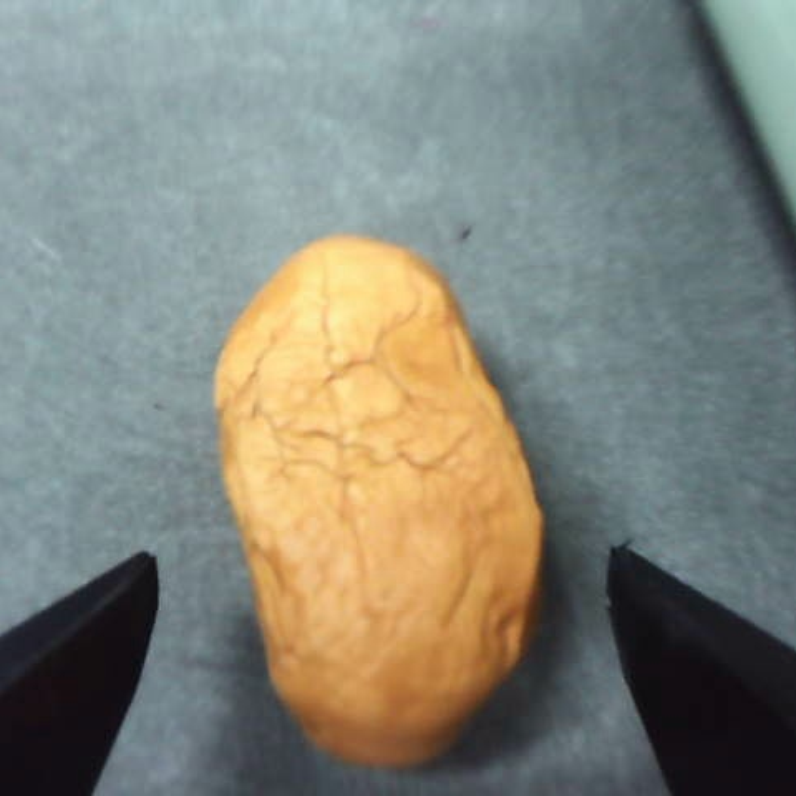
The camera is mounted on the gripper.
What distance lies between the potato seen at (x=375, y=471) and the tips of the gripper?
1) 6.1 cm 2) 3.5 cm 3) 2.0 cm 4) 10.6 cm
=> 3
